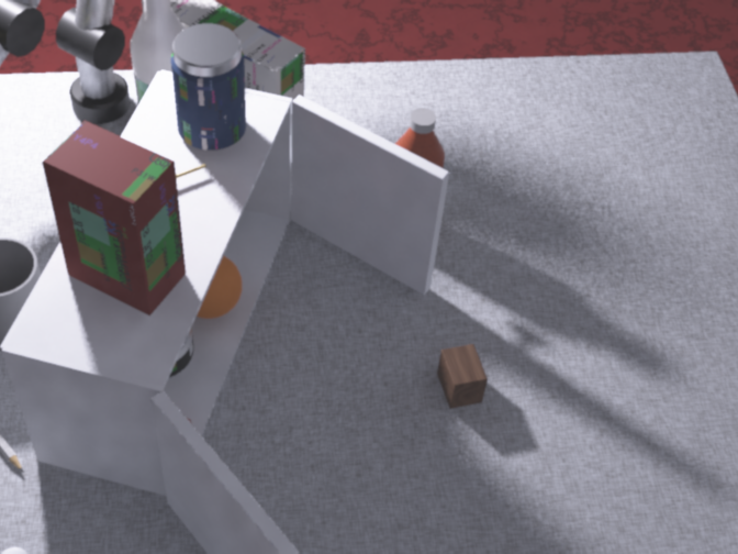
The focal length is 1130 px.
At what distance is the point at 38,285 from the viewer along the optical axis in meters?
1.11

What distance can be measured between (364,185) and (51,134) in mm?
486

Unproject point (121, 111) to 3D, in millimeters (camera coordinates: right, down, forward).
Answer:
(-342, -228, 1549)

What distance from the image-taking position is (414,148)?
1325 mm

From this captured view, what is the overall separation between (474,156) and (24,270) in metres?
0.62

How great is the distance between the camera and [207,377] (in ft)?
4.24

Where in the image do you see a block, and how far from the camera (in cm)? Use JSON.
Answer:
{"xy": [461, 376], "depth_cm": 126.4}

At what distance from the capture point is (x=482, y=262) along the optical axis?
1.44m

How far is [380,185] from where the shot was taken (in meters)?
1.30

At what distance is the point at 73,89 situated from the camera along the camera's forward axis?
154.0cm

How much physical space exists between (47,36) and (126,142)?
5.808 ft

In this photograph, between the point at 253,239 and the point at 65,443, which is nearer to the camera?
the point at 65,443

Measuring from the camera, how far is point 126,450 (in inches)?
45.09

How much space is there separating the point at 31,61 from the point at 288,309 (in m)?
1.49

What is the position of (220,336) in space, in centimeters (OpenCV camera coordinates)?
(-17.6, 7.1, 133.0)

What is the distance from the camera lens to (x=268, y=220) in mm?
1450

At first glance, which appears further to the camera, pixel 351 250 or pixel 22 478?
pixel 351 250
